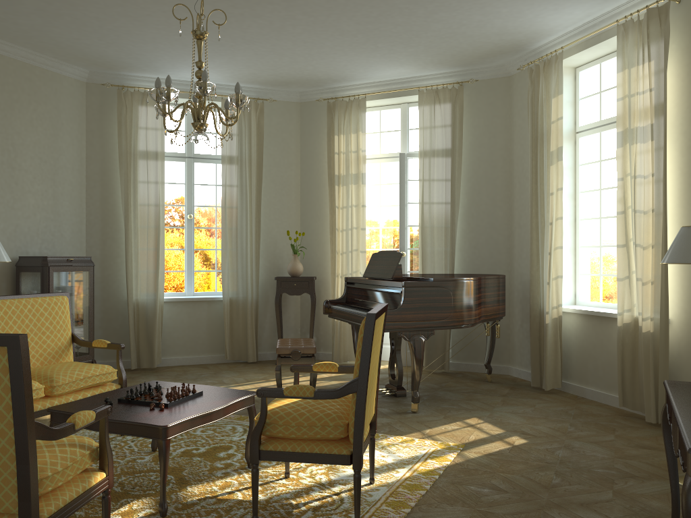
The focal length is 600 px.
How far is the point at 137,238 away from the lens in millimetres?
7318

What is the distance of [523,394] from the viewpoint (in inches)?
235

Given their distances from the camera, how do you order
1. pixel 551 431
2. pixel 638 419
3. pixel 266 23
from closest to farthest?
1. pixel 551 431
2. pixel 638 419
3. pixel 266 23

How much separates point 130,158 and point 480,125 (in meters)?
4.23

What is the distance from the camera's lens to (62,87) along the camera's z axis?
693cm

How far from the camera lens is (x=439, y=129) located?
718 cm

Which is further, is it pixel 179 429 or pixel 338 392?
pixel 179 429

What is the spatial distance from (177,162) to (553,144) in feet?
15.5

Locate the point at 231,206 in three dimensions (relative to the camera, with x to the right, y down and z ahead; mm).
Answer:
(-1460, -672, 7686)

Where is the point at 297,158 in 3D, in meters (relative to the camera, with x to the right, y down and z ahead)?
(-0.65, -1.38, 8.16)

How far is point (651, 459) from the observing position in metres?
4.04

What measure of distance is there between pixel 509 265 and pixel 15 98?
576 cm

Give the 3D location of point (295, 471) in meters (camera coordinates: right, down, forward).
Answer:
(-0.32, 1.35, 3.80)

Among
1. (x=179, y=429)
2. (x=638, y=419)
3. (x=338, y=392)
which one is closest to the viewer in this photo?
(x=338, y=392)

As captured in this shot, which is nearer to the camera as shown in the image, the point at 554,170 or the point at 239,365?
the point at 554,170

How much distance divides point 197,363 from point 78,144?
3.05m

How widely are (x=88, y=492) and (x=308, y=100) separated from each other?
6.42 m

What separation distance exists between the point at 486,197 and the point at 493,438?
3.38 meters

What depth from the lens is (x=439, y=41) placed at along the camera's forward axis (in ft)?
20.3

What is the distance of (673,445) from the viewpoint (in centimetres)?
239

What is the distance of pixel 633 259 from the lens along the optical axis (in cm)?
520

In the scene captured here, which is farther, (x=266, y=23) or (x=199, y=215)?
(x=199, y=215)

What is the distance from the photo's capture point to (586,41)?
230 inches
